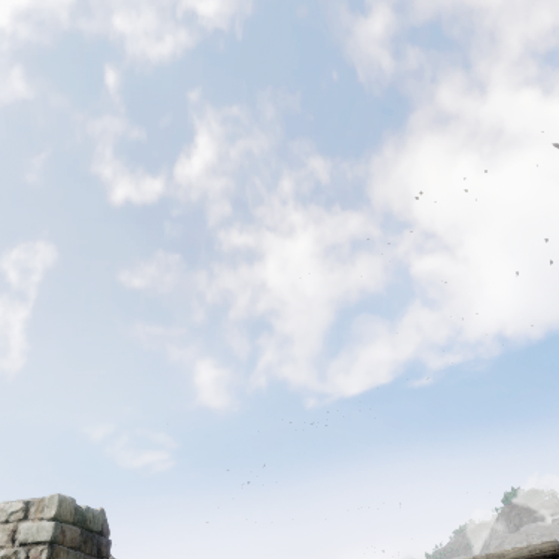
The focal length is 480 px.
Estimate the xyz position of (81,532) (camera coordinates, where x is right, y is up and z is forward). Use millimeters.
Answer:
(-3712, -4875, 8184)

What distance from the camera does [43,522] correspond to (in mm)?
7502

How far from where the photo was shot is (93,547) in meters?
8.45

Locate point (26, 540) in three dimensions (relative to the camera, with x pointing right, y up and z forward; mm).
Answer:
(-4267, -4510, 7321)

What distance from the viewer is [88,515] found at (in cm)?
843

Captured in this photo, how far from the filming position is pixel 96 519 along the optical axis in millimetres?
8618

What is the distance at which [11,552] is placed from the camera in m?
7.28

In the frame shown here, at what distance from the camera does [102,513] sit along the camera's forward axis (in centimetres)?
885

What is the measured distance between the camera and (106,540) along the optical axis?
8801mm

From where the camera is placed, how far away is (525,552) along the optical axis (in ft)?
38.1

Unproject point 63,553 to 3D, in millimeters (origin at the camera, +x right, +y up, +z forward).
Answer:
(-3715, -4831, 7455)

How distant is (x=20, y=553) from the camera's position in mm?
7239
